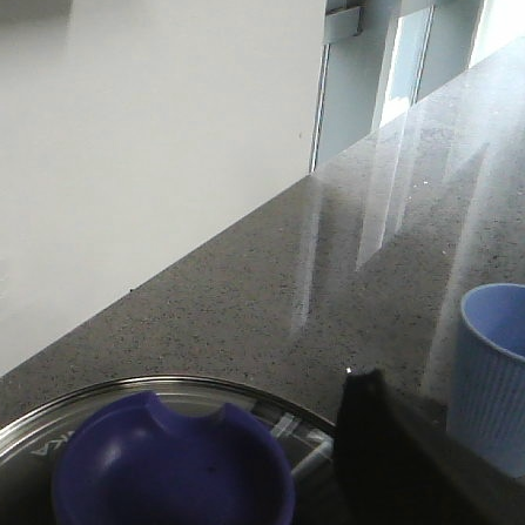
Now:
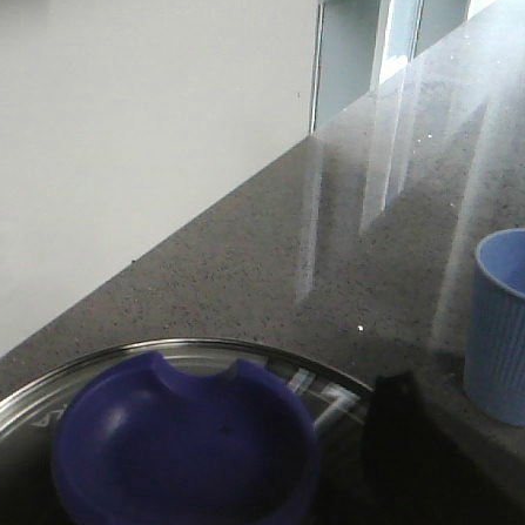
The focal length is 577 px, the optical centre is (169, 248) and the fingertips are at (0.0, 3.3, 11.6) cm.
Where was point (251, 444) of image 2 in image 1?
[234, 485]
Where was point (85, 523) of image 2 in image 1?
out of view
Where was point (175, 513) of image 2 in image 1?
out of view
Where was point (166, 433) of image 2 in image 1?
[156, 470]
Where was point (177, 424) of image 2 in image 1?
[167, 462]
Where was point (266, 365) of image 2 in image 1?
[253, 408]
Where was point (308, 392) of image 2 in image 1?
[293, 436]
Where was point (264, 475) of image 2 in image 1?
[244, 514]
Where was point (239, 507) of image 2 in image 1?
out of view
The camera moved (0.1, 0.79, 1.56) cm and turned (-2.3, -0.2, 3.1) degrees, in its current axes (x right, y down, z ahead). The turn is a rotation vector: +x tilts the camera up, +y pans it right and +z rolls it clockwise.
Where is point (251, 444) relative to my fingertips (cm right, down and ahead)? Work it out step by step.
Same point in image 1: (234, 485)
Lens distortion: small, but the point shifts too little to triangulate reliably
Depth by eye ≈ 14.3 cm
Right of the camera = (x - centre x) · depth / focal length = (251 - 169) · 14.3 / 577 = 2.0 cm
Down from the camera = (y - centre y) · depth / focal length = (444 - 248) · 14.3 / 577 = 4.9 cm
Offset = (right, down, depth) - fingertips = (2.0, 4.9, 14.3) - (0.0, 3.3, 11.6) = (2.0, 1.6, 2.7) cm
Is that point where the fingertips would close? no
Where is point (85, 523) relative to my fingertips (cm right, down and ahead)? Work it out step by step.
Same point in image 1: out of view, so can't triangulate
Depth by eye ≈ 12.6 cm
Right of the camera = (x - centre x) · depth / focal length = (85 - 169) · 12.6 / 577 = -1.8 cm
Down from the camera = (y - centre y) · depth / focal length = (523 - 248) · 12.6 / 577 = 6.0 cm
Offset = (right, down, depth) - fingertips = (-1.8, 6.0, 12.6) - (0.0, 3.3, 11.6) = (-1.8, 2.7, 1.0) cm
Is that point where the fingertips would close? no
